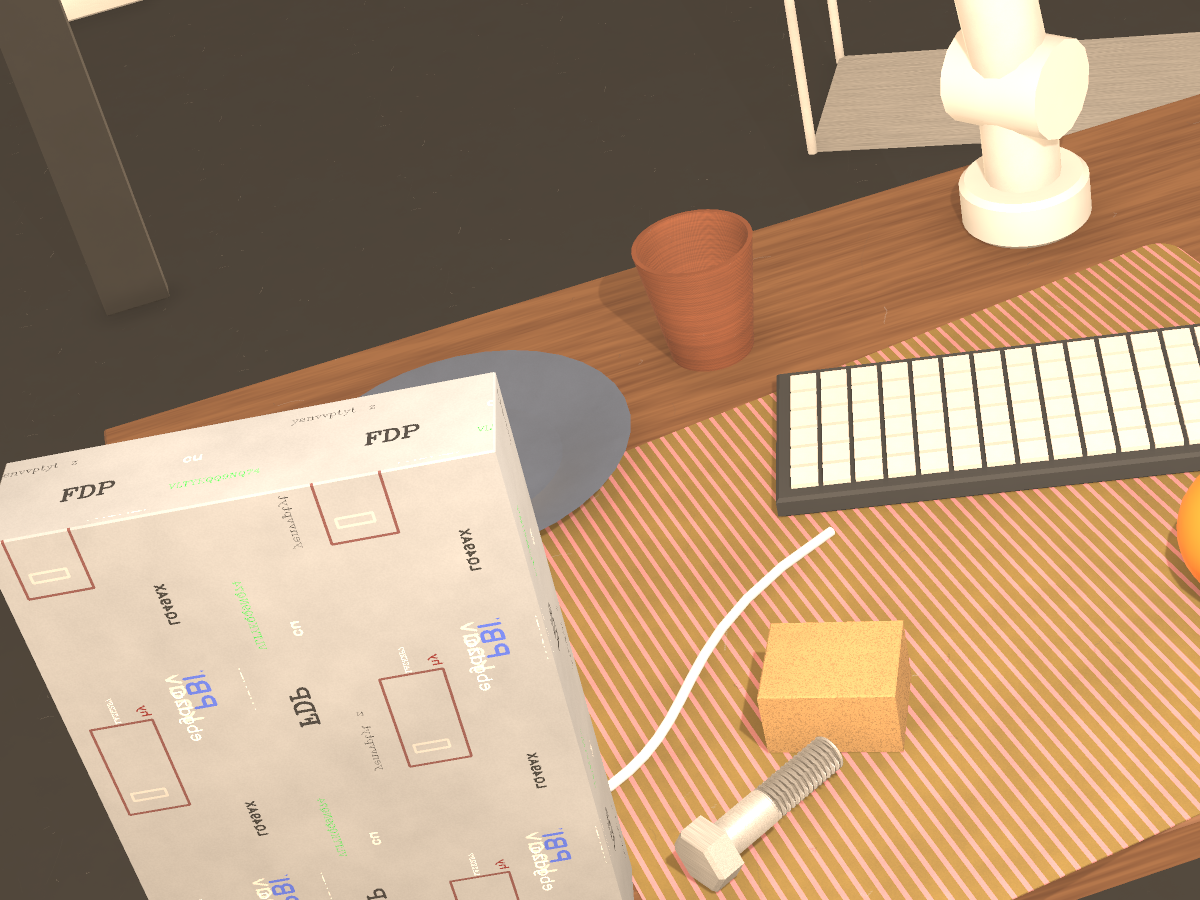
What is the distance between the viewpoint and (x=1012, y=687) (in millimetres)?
1109

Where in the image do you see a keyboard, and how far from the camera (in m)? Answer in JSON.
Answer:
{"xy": [989, 421], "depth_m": 1.264}

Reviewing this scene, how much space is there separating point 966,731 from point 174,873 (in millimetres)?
402

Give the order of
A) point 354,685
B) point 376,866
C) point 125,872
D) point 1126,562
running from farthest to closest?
point 125,872, point 1126,562, point 376,866, point 354,685

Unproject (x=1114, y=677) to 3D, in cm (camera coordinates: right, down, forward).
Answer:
(26.5, 11.7, 110.0)

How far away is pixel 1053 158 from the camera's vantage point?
1.421m

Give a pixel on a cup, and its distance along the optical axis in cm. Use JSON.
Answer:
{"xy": [702, 299], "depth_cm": 135.1}

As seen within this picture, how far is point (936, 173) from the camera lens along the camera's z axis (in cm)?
276.3

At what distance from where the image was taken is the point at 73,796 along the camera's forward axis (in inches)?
83.95

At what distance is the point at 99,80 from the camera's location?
138.74 inches

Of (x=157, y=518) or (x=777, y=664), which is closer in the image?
(x=157, y=518)

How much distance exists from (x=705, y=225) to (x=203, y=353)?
4.870ft

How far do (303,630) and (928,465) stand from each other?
1.569 ft

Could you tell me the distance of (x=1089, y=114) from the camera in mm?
2789

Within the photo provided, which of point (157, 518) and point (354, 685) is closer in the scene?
point (157, 518)

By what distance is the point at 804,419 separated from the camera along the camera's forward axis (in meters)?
1.302

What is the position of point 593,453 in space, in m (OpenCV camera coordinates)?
(-0.004, 0.002, 1.325)

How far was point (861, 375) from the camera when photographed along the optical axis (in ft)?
4.352

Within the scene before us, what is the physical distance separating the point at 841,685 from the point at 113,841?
46.64 inches
